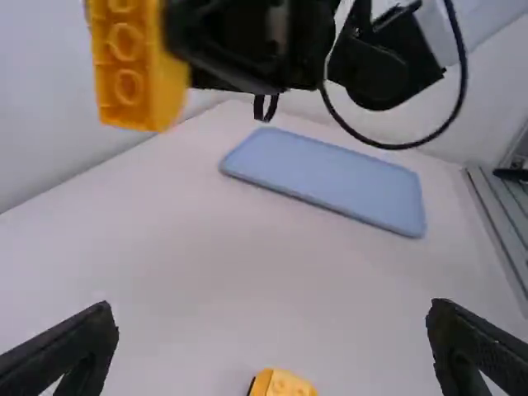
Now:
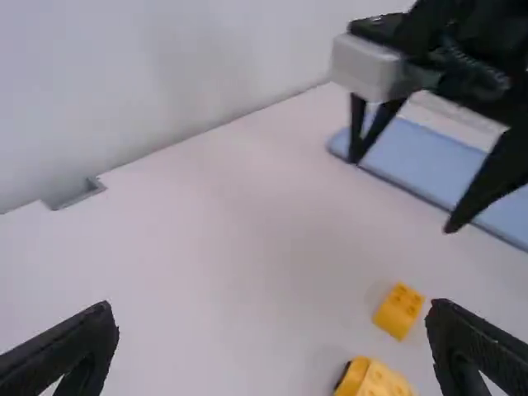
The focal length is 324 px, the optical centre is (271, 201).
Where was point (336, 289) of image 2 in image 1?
[239, 308]
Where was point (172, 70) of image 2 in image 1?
[37, 109]
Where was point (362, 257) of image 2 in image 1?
[263, 271]
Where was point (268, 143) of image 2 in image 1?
[161, 172]
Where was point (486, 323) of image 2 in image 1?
on the gripper
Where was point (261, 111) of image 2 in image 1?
[152, 140]
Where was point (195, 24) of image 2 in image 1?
[56, 59]
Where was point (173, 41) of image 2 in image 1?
[32, 78]
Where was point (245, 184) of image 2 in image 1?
[138, 218]
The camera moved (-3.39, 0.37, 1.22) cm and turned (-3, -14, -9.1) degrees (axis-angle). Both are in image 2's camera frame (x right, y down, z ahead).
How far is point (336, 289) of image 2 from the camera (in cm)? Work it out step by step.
Same point in image 1: (239, 308)
Lens distortion: small
With the camera's turn undone = (239, 308) rotated by (3, 14, 9.1) degrees = (303, 289)
Shift in x = 303 - 336 = -33 px
Pixels from centre = 303 - 271 = 32 px
Depth = (focal length × move right - pixels from centre × move ahead) / shift = (324 × (-3.39) - 32 × 1.22) / (-33) = (-1098.36 - 39.04) / (-33) = -1137.4 / (-33) = 34.5 cm
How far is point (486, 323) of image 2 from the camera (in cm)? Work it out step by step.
Same point in image 1: it moves with the camera, so can't triangulate
Depth by eye ≈ 7.5 cm
